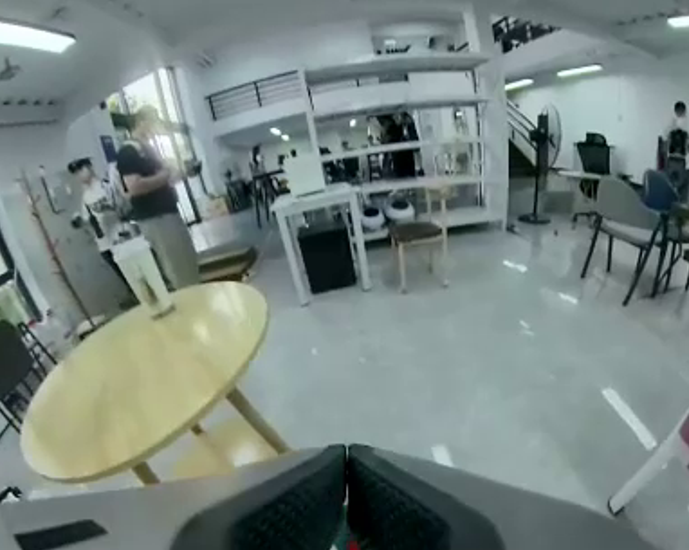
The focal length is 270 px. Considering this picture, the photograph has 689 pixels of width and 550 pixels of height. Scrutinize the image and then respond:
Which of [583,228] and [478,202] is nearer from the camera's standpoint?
[583,228]

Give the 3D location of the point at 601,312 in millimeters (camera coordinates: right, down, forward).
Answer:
(1660, 195, 1358)

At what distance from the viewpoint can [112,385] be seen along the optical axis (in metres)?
0.39

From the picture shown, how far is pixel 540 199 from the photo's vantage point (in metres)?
3.54

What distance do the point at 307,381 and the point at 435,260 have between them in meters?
1.66

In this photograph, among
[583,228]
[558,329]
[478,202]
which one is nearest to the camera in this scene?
[558,329]

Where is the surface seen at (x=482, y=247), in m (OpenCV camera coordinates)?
(1.374, -0.293, 2.566)

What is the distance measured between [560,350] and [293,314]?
1741 mm

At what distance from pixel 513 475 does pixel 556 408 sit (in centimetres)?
38.8

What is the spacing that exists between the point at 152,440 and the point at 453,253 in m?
2.67

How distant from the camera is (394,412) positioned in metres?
1.08

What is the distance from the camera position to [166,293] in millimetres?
610

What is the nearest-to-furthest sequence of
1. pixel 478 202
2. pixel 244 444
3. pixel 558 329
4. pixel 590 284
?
pixel 244 444 < pixel 558 329 < pixel 590 284 < pixel 478 202

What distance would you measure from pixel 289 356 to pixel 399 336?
2.198ft

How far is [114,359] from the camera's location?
46.3 cm

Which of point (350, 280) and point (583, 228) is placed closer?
point (350, 280)

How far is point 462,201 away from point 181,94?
600.2 cm

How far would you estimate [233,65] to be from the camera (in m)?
4.89

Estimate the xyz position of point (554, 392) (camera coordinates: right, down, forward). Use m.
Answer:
(0.951, 0.503, 0.971)

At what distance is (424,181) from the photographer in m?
2.86

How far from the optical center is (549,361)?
3.721ft

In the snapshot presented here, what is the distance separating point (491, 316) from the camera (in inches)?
61.48

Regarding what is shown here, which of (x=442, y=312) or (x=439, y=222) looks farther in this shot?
(x=439, y=222)
